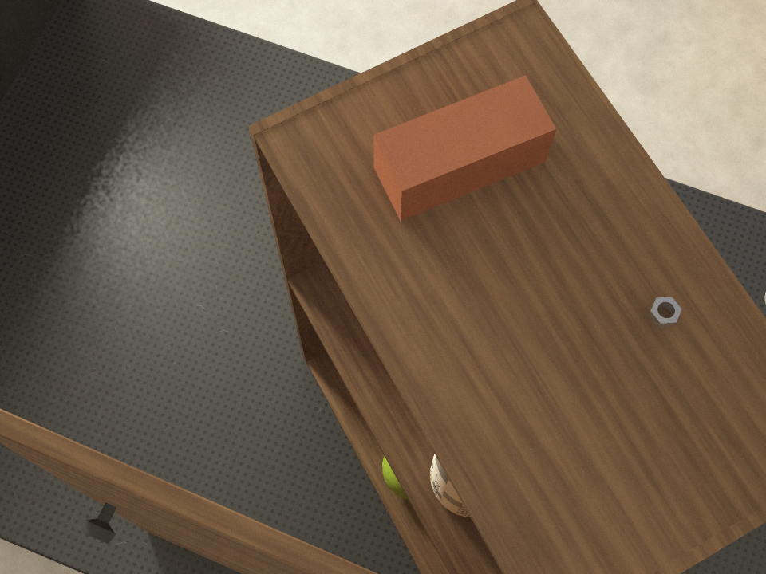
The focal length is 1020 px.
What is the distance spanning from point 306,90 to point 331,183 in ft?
2.124

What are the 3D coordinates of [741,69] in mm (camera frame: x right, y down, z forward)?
(725, -439, 2061)

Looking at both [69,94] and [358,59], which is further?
[358,59]

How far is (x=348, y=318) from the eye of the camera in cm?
87.4

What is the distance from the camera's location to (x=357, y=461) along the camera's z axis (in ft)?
3.592

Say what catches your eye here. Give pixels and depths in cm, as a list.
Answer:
- block [463, 147]: 59.9 cm

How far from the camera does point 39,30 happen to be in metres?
1.275

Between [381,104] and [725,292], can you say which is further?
[381,104]

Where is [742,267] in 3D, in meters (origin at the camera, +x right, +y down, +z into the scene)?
(0.414, -0.023, 1.176)

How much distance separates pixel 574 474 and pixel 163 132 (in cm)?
81.3

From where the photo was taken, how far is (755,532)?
1.071 meters

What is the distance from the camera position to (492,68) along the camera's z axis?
2.186 feet

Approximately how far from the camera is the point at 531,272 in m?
0.616

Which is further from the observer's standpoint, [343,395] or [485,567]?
[343,395]

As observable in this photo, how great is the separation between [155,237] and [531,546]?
0.743 meters

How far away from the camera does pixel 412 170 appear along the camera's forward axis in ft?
1.946

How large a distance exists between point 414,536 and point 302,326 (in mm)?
252

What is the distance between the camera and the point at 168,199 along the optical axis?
3.945 feet
